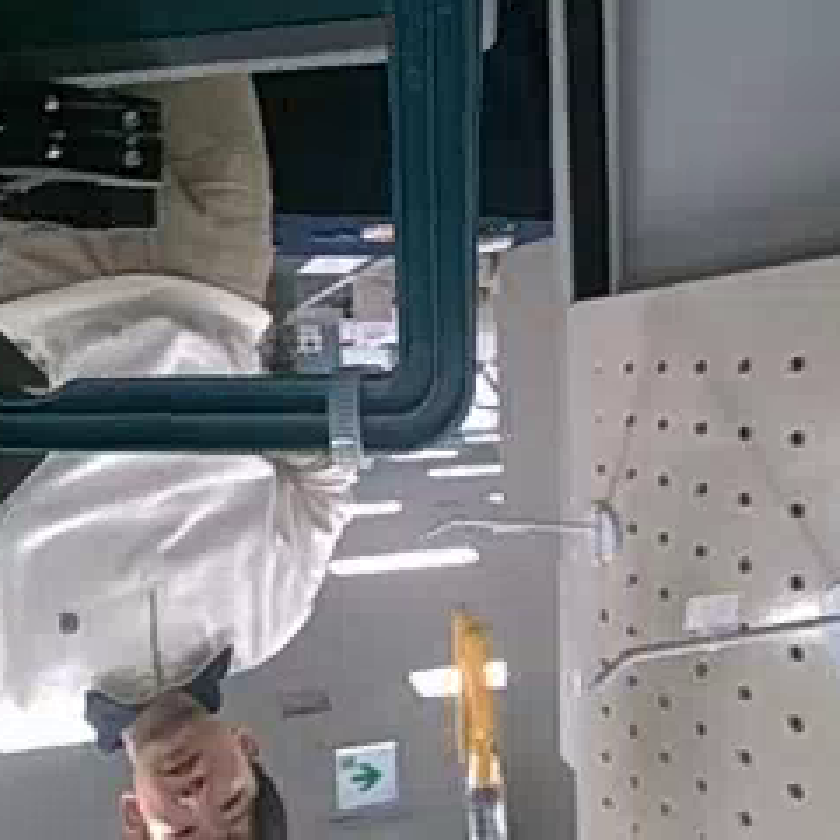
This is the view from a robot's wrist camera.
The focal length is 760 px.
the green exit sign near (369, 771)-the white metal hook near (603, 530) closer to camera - the white metal hook
